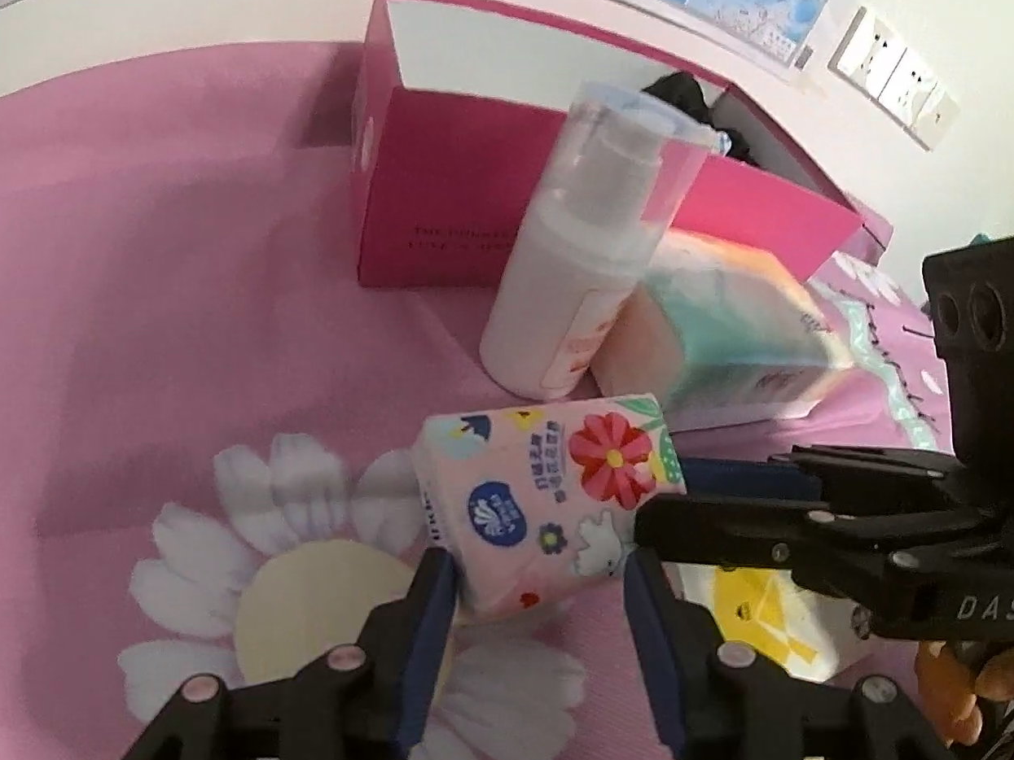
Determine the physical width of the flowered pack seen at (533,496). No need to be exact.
5cm
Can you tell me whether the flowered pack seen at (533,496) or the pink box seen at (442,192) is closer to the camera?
The flowered pack
